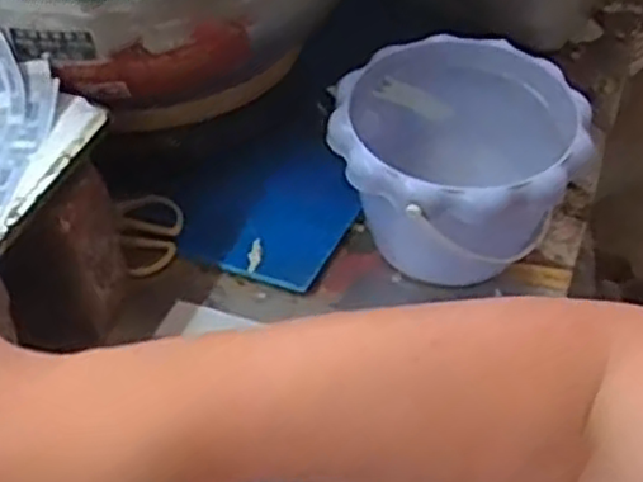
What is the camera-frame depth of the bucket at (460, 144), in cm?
58.2
